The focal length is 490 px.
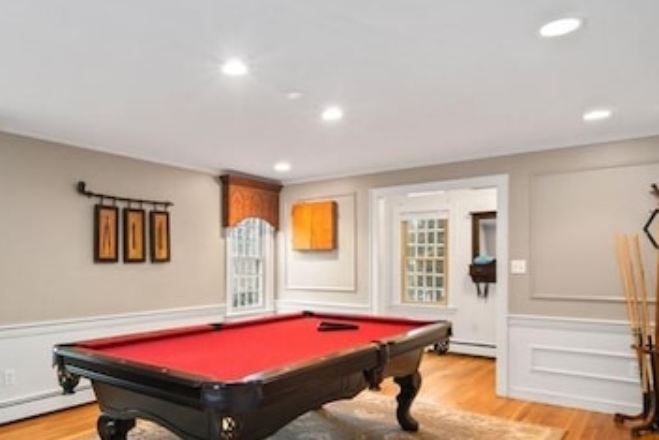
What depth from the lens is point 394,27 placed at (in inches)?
95.0

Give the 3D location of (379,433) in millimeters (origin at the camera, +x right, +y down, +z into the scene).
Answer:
(337, 1546, 3510)

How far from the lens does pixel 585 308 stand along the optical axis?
459 cm

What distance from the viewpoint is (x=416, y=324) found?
3.63 metres

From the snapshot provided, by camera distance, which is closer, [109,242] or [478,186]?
[109,242]

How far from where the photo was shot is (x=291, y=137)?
4323 mm

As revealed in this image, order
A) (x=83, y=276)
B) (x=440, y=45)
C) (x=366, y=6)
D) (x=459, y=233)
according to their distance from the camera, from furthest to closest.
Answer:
(x=459, y=233)
(x=83, y=276)
(x=440, y=45)
(x=366, y=6)

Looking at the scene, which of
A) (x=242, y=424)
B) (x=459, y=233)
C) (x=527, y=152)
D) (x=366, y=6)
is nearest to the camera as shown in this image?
(x=242, y=424)

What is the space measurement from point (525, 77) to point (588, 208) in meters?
1.97

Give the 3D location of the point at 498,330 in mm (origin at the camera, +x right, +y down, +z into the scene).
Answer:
(1552, 1078, 4921)

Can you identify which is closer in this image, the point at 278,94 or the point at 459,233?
the point at 278,94

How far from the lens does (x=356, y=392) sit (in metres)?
2.65

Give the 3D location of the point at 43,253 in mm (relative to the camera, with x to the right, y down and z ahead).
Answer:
(-2376, 276, 3765)

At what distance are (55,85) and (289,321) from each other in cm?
233

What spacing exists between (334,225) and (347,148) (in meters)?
1.40

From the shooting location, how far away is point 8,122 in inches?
138

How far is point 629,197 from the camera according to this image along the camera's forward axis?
453cm

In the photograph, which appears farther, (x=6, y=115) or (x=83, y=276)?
(x=83, y=276)

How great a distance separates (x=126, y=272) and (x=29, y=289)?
0.95 metres

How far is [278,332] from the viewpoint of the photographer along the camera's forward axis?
3328mm

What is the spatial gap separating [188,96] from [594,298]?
3.70m

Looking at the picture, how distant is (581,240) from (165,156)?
151 inches

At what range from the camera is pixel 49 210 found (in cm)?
384
